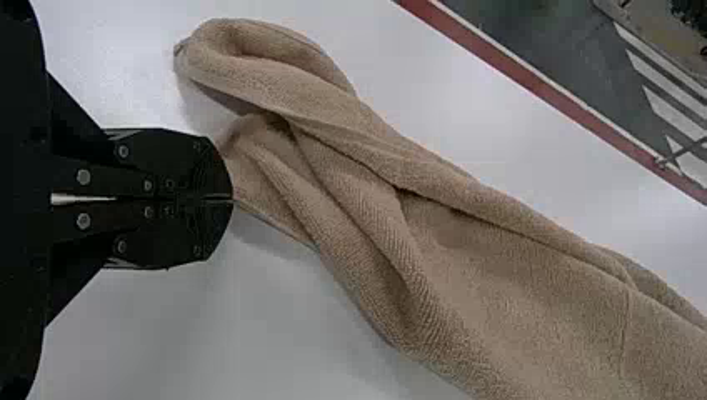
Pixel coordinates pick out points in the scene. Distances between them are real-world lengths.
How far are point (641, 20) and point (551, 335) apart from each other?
7.613m

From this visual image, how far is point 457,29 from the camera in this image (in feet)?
8.507

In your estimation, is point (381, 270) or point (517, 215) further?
point (517, 215)

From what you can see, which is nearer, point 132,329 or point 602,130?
point 132,329

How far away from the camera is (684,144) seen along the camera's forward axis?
3412mm

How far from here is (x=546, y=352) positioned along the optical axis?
24.9 centimetres

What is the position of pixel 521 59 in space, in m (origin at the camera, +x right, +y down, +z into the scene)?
(1.301, -1.084, 2.788)

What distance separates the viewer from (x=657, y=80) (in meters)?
4.228

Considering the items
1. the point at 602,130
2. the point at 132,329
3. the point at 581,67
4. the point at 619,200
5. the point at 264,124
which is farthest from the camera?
the point at 581,67

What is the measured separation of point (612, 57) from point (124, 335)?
16.695 feet

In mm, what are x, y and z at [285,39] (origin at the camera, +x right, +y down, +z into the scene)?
(-52, -122, 276)

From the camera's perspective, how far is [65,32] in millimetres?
225

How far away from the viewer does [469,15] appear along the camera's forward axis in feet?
9.217

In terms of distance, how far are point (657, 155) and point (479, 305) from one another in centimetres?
363.4

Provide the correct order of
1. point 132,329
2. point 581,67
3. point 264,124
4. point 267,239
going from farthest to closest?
point 581,67 → point 264,124 → point 267,239 → point 132,329

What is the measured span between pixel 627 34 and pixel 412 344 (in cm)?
641.1

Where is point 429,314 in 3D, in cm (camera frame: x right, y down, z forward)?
(4.4, 6.7, 20.7)

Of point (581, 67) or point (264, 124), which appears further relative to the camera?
point (581, 67)

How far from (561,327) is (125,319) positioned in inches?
10.95

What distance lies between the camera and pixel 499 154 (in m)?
0.370

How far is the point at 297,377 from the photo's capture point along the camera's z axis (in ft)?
0.589

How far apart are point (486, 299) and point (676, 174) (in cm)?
368.9

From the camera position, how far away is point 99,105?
20.9cm
